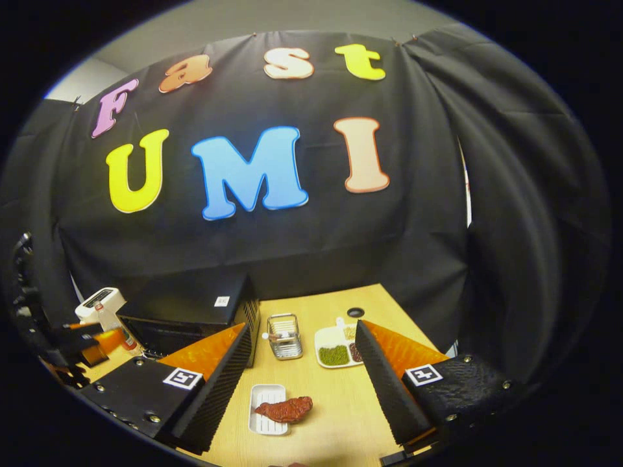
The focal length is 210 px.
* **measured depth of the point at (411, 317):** 70.4 cm
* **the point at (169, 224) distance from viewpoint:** 59.0 cm
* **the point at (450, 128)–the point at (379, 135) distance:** 31.0 cm
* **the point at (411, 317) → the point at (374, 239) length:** 40.6 cm
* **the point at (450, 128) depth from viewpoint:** 56.1 cm
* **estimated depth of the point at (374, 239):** 68.4 cm
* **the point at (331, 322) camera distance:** 54.1 cm
